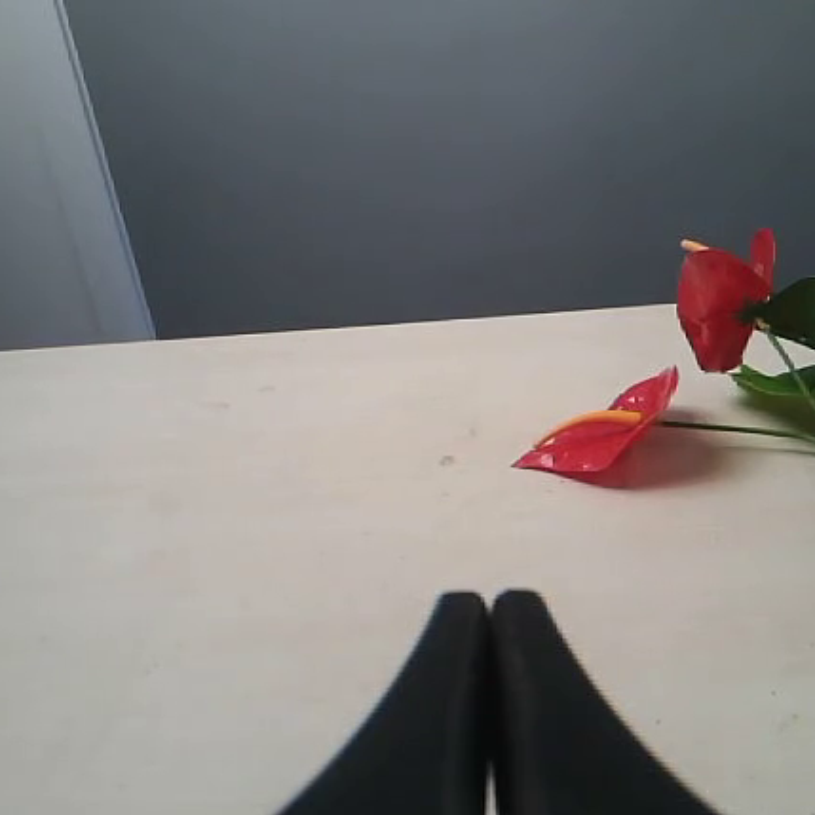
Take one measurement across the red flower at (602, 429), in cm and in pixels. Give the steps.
True size ≈ 2.8 cm
Opposite edges: (593, 413), (617, 457)
Size in pixels = √((617 − 593)² + (457 − 413)²) = 50 px
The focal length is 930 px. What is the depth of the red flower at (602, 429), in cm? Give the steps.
Depth = focal length × true size ÷ size in pixels = 930 × 2.8 ÷ 50 = 52.1 cm
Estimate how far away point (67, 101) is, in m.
1.00
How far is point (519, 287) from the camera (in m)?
1.11
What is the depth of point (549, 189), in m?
1.05
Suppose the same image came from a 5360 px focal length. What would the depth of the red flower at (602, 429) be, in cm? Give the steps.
Depth = focal length × true size ÷ size in pixels = 5360 × 2.8 ÷ 50 = 300.2 cm
